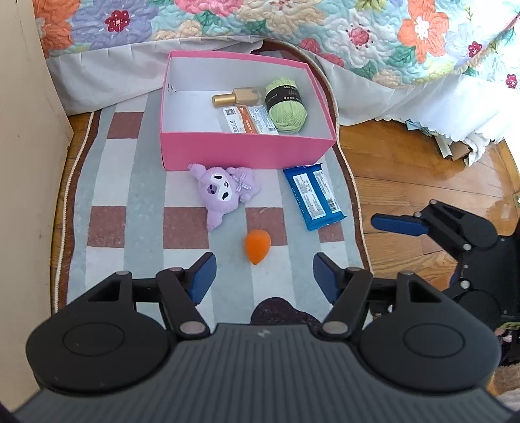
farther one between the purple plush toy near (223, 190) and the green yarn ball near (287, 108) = green yarn ball
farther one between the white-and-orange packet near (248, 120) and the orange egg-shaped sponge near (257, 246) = white-and-orange packet
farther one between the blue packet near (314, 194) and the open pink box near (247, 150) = blue packet
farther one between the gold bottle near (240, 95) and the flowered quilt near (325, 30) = gold bottle
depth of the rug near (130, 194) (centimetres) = 36
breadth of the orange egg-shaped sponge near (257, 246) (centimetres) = 4
